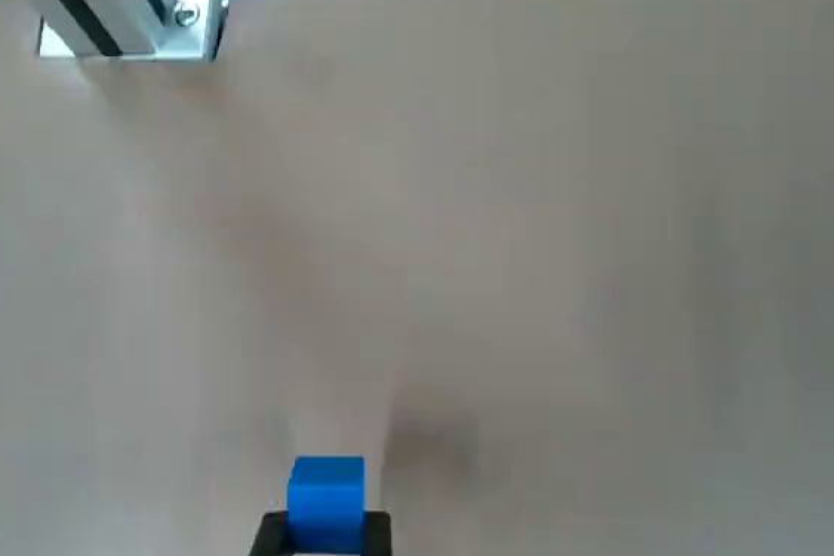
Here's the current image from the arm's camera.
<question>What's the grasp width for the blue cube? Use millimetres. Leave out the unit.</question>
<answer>20</answer>
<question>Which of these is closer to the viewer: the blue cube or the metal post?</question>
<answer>blue cube</answer>
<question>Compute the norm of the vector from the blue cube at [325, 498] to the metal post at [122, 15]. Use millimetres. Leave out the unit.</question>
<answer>209</answer>
